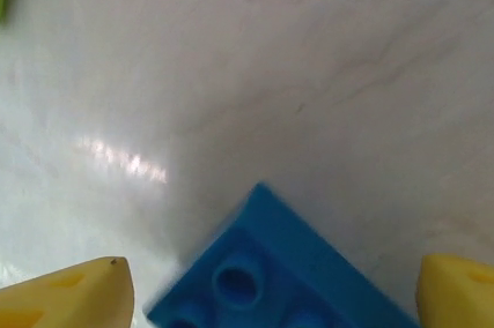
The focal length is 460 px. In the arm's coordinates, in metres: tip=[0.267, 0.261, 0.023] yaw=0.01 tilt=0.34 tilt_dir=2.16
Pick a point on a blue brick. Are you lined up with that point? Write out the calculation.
Blue brick: at (289, 298)
Spot straight below the gripper: (273, 280)
Error right in the image ≈ 0.004 m
Error up in the image ≈ 0.001 m
Image right, in the arm's axes = (cos(yaw), sin(yaw)) = (cos(0.01), sin(0.01)) = (1.000, 0.010)
Image up, in the arm's axes = (-sin(yaw), cos(yaw)) = (-0.010, 1.000)
Move = error right × image right + error up × image up = 0.004 × (1.000, 0.010) + 0.001 × (-0.010, 1.000) = (0.004, 0.001) m
New position = tip + move = (0.267, 0.261) + (0.004, 0.001) = (0.271, 0.262) m
Length of the move = √(0.004² + 0.001²) = 0.004 m
Lined up (within 0.02 m)? 0.004 < 0.02, so yes
